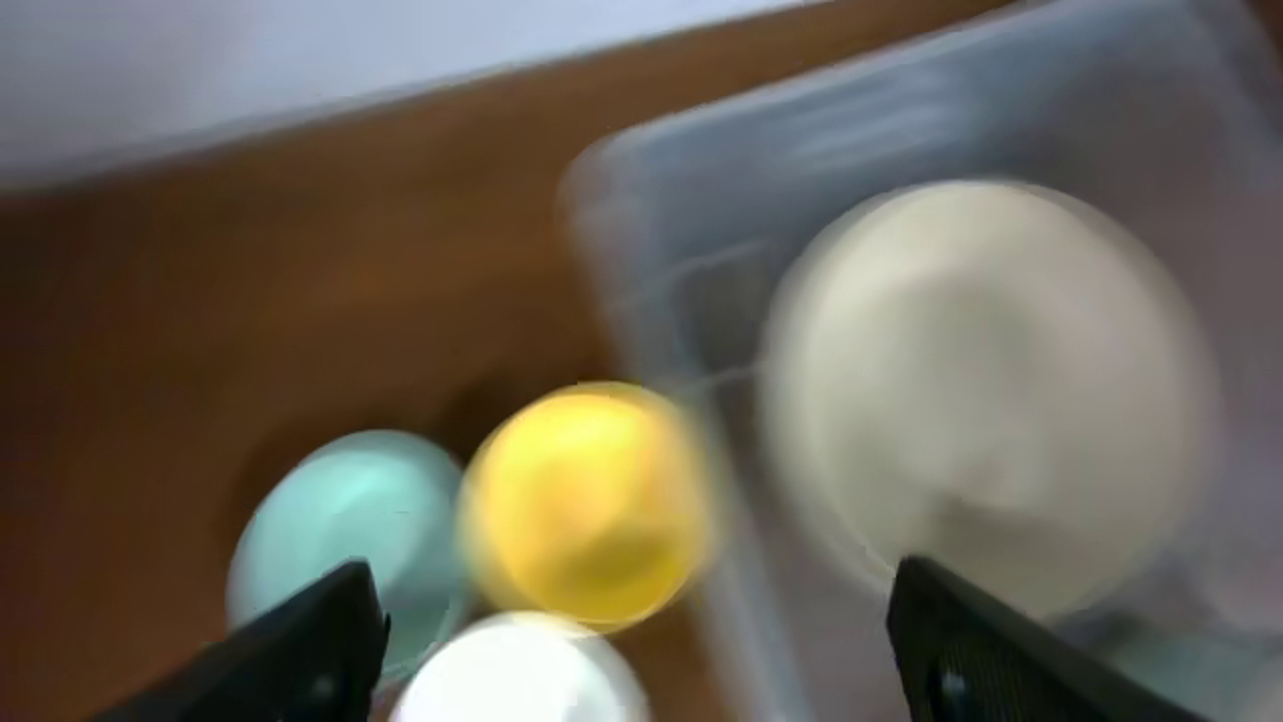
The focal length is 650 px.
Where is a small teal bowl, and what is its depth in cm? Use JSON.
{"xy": [357, 504], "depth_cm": 38.0}
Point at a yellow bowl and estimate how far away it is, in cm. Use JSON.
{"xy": [582, 510], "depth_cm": 37.4}
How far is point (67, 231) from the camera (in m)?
0.445
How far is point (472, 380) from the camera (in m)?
0.400
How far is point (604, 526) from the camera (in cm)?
37.1
